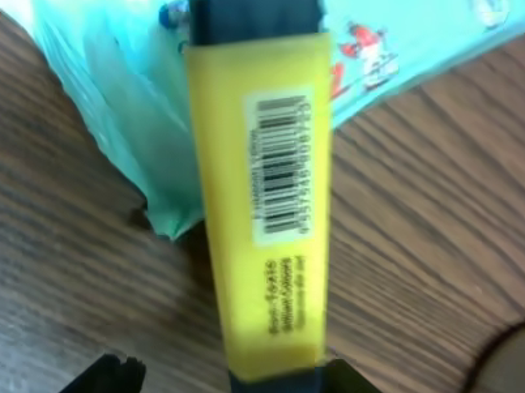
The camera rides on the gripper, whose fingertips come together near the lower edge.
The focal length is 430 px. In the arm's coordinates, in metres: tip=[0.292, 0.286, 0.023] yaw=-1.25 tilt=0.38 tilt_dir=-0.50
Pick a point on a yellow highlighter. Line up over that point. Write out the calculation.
Yellow highlighter: pixel (257, 187)
Going straight down, the gripper lands at: (226, 379)
Offset right in the image ≈ 0.001 m
Offset up in the image ≈ 0.044 m
Image right, in the arm's axes = (cos(yaw), sin(yaw)) = (cos(-1.25), sin(-1.25)) = (0.315, -0.949)
Image up, in the arm's axes = (-sin(yaw), cos(yaw)) = (0.949, 0.315)
Move = offset right × image right + offset up × image up = 0.001 × (0.315, -0.949) + 0.044 × (0.949, 0.315) = (0.042, 0.013) m
Target = tip + move = (0.292, 0.286) + (0.042, 0.013) = (0.334, 0.299) m
Distance to move = √(0.042² + 0.013²) = 0.044 m
Lined up before the move (within 0.02 m)? 0.044 ≥ 0.02, so no
